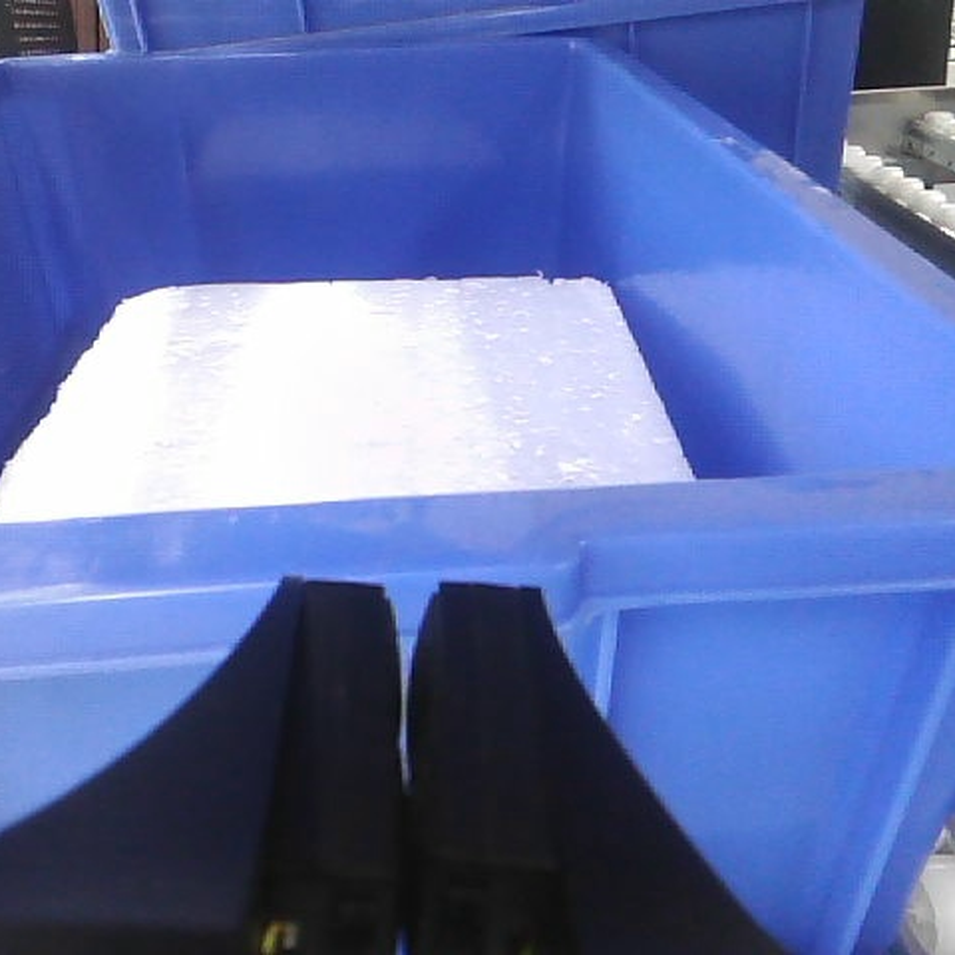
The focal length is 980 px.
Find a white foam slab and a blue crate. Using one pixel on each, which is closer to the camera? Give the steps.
White foam slab: pixel (217, 396), depth ~ 40.3 cm
Blue crate: pixel (796, 627), depth ~ 19.0 cm
Comparison: 19.0 < 40.3
Closer to the camera: blue crate
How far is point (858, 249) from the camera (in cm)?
26.9
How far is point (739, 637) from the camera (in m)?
0.189
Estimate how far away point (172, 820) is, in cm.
7.4
